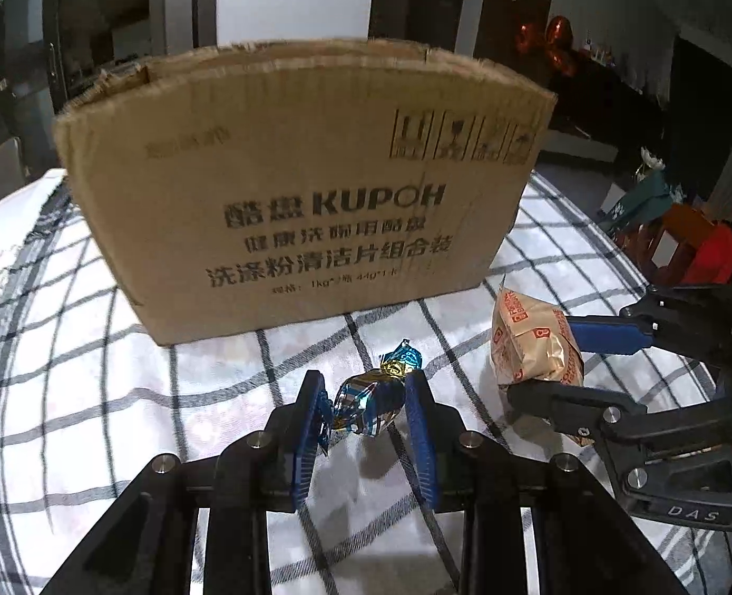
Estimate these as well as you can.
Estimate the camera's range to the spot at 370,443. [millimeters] approximately 157 millimeters
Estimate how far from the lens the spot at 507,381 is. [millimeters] approximately 121 millimeters
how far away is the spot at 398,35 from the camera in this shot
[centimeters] approximately 256 centimeters
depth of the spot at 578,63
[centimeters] approximately 174 centimeters
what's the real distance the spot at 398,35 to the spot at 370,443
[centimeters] approximately 372 centimeters
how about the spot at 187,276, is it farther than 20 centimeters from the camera no
